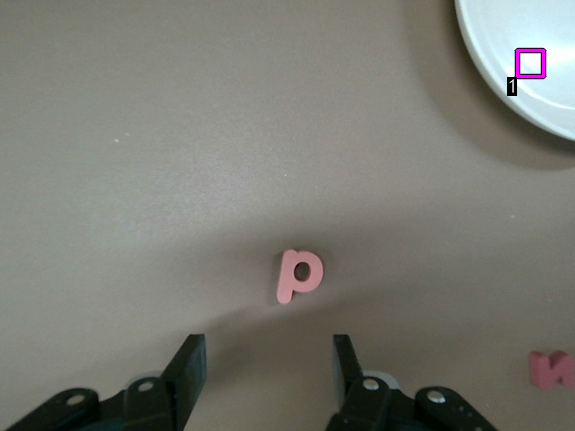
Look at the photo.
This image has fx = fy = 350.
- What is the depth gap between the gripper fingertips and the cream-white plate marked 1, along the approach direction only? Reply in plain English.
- About 7.6 cm, forward only.
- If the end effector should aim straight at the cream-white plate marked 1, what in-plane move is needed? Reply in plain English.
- The move is 16.7 cm to the right and 15.8 cm up.
